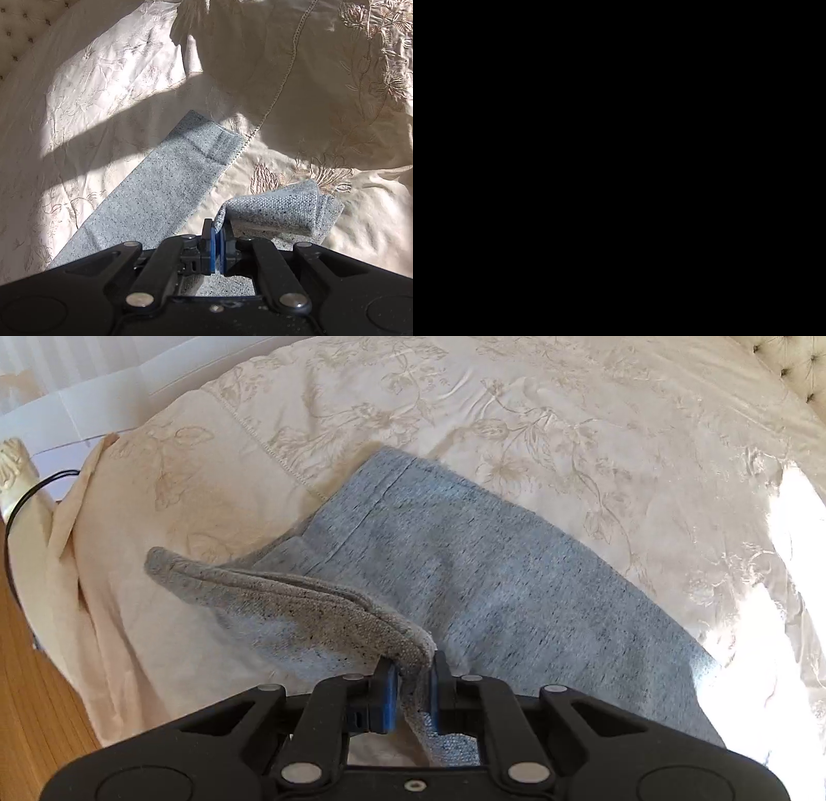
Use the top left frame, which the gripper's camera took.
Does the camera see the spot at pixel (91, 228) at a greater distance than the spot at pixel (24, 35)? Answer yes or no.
no
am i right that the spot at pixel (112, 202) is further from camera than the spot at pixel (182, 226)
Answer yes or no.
yes
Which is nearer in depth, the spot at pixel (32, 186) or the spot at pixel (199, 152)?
The spot at pixel (199, 152) sits closer.
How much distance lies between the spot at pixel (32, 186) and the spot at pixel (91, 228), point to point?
About 12.7 inches apart.
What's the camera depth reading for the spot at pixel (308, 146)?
Approximately 12.6 inches.
